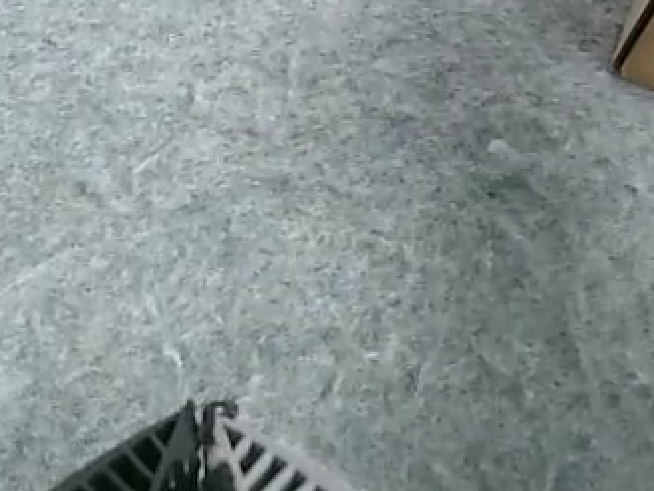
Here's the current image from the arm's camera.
Find the distance between pixel [214, 79] and pixel [528, 387].
Options: 12.6 centimeters | 20.5 centimeters
12.6 centimeters

Find the distance between pixel [99, 25] and pixel [506, 212].
Options: 8.5 centimeters | 21.3 centimeters | 13.4 centimeters
13.4 centimeters

Find the distance between pixel [268, 23] and pixel [123, 75].
Options: 3.2 centimeters | 2.0 centimeters | 1.3 centimeters | 5.0 centimeters
5.0 centimeters

From where this photo was taken, how far away is pixel [487, 125]?
Options: 15.5 centimeters | 4.9 centimeters | 8.7 centimeters | 27.6 centimeters
27.6 centimeters

